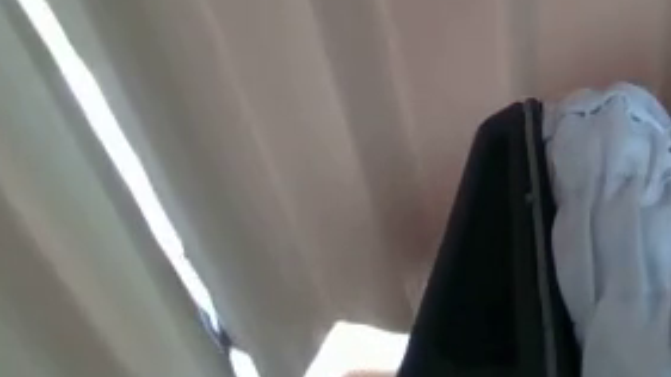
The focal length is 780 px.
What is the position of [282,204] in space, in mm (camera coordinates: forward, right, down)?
(907, -55, 16)

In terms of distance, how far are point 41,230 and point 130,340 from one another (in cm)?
19.8

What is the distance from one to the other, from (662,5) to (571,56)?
12.4 cm

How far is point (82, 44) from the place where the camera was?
27.08 inches

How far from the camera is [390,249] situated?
3.283 ft

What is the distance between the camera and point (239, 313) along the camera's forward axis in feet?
3.223

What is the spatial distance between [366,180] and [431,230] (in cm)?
14.1

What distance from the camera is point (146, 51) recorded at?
2.360 feet

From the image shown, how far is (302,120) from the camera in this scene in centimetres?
82.5

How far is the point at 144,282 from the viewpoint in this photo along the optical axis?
913 millimetres

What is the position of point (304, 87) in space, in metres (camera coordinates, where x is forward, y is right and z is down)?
(0.793, -0.028, -0.102)

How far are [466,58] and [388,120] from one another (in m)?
0.111

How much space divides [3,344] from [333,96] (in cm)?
44.5

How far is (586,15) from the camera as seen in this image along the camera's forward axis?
2.747ft

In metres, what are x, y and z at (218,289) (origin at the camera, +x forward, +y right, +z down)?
(0.944, -0.128, 0.115)

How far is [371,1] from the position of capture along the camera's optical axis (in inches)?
29.70

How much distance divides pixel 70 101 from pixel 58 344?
357mm

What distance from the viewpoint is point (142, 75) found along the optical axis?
0.731 metres
